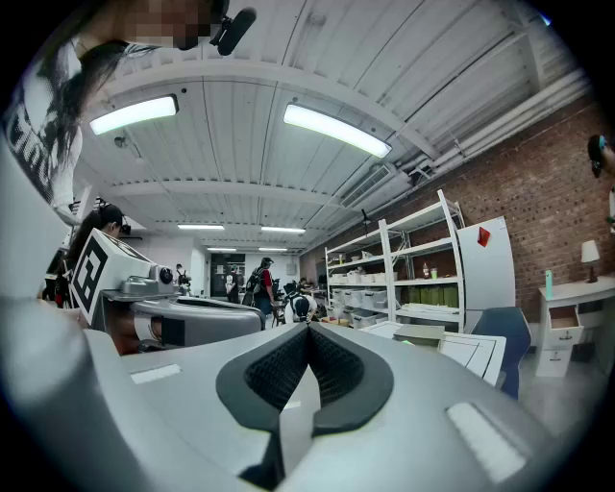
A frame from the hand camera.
<question>The spot at (319, 175) is how far from the camera in m? Answer in a sentence.</question>
<answer>The distance from the camera to the spot at (319, 175) is 2.39 m.</answer>
<question>Tell me how far into the scene the spot at (247, 225) sits, measured from the camera. [m] Answer in a sentence.</question>
<answer>The photo places the spot at (247, 225) at a depth of 4.26 m.</answer>
<question>Say the depth of the container located at (424, 334). [m] Answer in a sentence.</question>
<answer>The distance from the camera to the container located at (424, 334) is 0.54 m.</answer>
